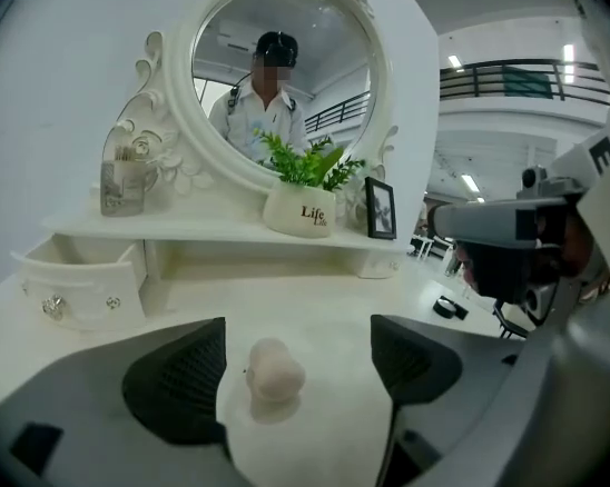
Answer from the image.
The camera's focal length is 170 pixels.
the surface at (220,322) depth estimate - 7.7 cm
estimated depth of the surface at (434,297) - 35.5 cm
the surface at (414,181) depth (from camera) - 57.5 cm
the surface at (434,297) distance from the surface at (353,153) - 41.9 cm
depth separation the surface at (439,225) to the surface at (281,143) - 8.4 cm
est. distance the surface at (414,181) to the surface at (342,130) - 434.6 cm
